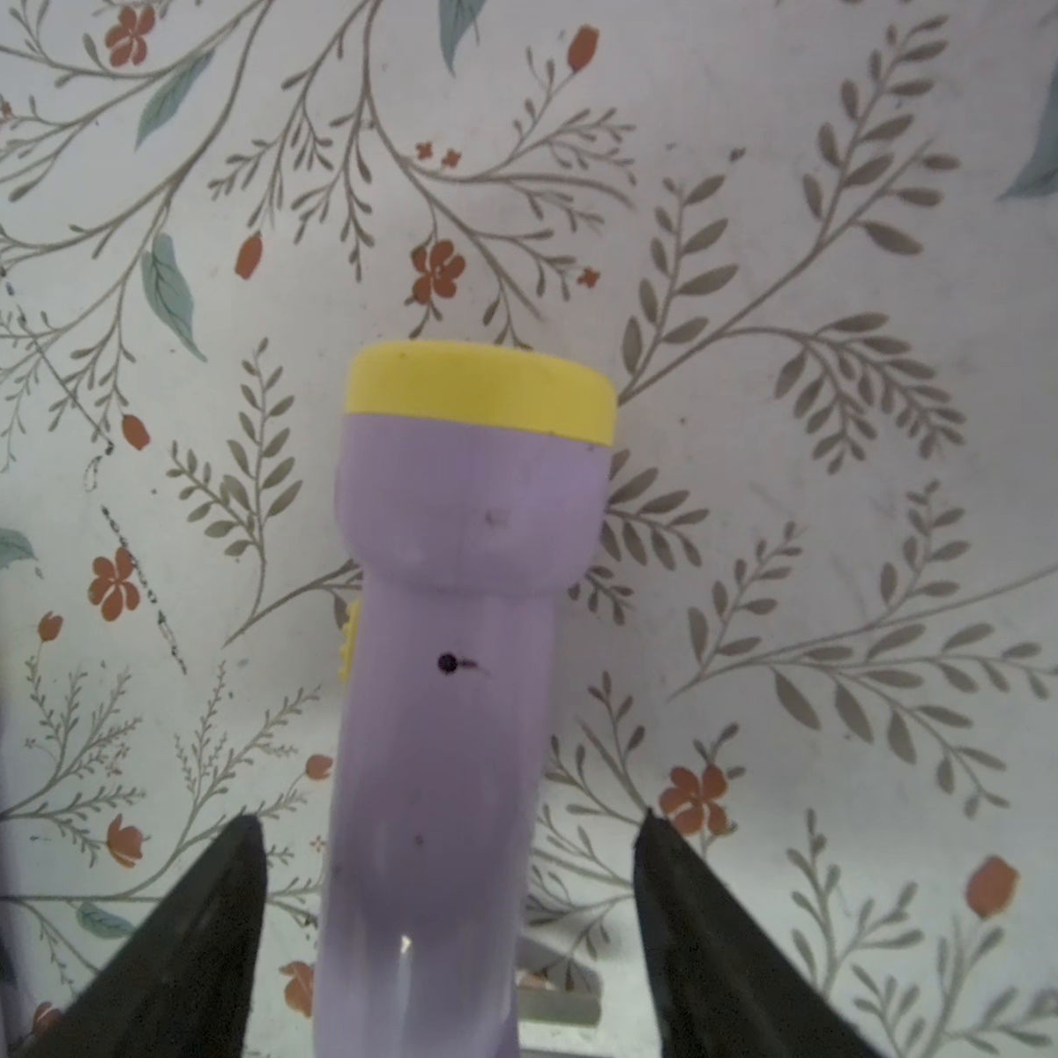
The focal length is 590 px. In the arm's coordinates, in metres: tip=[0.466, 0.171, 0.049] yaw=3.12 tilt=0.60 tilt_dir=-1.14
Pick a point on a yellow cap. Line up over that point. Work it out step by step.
Yellow cap: pixel (479, 391)
Spot straight below the gripper: (455, 852)
Gap right in the image: about 0.008 m
Gap up in the image: about 0.066 m
Image right, in the arm's axes = (cos(yaw), sin(yaw)) = (cos(3.12), sin(3.12)) = (-1.000, 0.022)
Image up, in the arm's axes = (-sin(yaw), cos(yaw)) = (-0.022, -1.000)
Move = gap right * image right + gap up * image up = 0.008 * (-1.000, 0.022) + 0.066 * (-0.022, -1.000) = (-0.009, -0.066) m
Goal = tip + move = (0.466, 0.171) + (-0.009, -0.066) = (0.457, 0.105) m
Length of the move = sqrt((-0.009)^2 + (-0.066)^2) = 0.067 m
Lined up to begin with (within 0.02 m)? 0.067 >= 0.02, so no
